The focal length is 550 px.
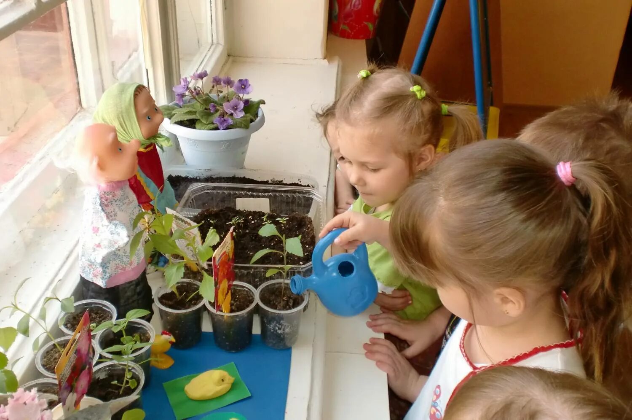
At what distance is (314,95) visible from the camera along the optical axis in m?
1.90

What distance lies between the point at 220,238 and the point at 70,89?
1.56ft

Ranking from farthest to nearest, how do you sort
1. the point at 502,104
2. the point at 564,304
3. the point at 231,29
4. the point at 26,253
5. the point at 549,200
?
the point at 502,104 → the point at 231,29 → the point at 26,253 → the point at 564,304 → the point at 549,200

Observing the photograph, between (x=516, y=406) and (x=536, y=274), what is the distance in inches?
10.9

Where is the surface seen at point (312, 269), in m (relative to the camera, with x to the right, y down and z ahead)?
(-0.01, 0.11, 1.05)

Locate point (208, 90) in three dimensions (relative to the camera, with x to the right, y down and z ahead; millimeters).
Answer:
(-328, -364, 1686)

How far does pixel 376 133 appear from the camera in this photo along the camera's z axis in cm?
111

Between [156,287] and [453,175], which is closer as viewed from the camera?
[453,175]

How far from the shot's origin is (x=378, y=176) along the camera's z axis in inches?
45.0

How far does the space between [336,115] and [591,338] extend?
0.68 m

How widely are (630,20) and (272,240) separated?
341 centimetres

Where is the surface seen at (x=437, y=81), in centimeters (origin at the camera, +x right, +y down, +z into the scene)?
(52, -55, 236)

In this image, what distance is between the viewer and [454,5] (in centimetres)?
224

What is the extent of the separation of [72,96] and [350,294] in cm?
75

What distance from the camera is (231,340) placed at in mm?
956

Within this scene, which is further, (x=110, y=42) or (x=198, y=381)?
(x=110, y=42)

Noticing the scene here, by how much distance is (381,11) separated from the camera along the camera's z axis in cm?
310

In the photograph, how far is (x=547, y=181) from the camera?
71 cm

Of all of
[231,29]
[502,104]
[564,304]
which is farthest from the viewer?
[502,104]

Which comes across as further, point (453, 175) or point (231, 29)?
point (231, 29)

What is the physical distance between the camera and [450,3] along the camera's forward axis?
88.7 inches

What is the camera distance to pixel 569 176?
71 centimetres

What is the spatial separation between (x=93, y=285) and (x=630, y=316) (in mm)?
814
